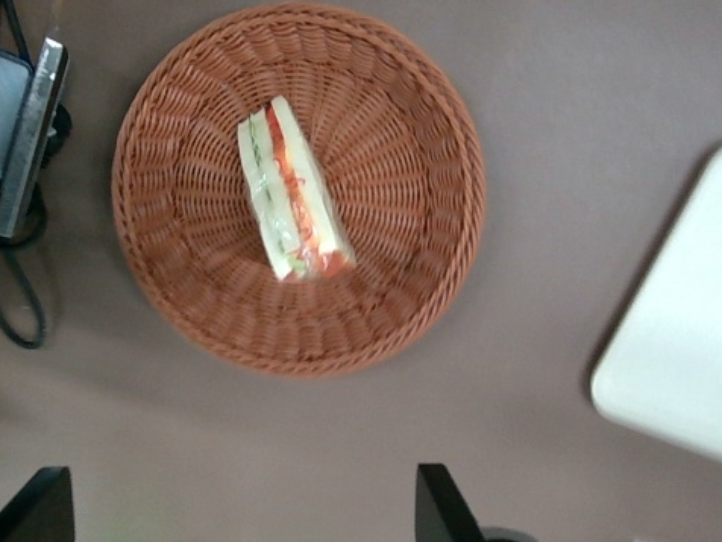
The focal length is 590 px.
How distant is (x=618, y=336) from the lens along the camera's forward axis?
1.788ft

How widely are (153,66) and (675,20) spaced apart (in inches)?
16.61

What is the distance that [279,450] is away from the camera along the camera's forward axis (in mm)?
580

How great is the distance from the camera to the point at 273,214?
0.415m

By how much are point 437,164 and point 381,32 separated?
0.367 ft

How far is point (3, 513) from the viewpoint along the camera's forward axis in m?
0.113

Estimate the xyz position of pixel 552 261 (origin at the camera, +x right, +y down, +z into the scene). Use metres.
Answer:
(0.168, -0.008, 0.532)

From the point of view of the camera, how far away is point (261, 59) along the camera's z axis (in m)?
0.464

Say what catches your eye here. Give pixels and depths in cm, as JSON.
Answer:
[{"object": "basket", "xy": [407, 137], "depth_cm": 48.8}, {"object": "sandwich", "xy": [290, 195], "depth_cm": 41.7}]

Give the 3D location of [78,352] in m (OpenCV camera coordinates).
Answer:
(-0.275, 0.080, 0.551)

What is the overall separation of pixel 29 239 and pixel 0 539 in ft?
1.544

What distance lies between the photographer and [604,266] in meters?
0.533

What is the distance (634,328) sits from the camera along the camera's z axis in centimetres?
54.3

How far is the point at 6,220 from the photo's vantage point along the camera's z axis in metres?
0.432

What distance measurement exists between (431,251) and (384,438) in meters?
0.199

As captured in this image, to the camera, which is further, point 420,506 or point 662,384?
point 662,384

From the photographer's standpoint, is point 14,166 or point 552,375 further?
point 552,375

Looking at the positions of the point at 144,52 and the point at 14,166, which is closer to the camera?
the point at 14,166
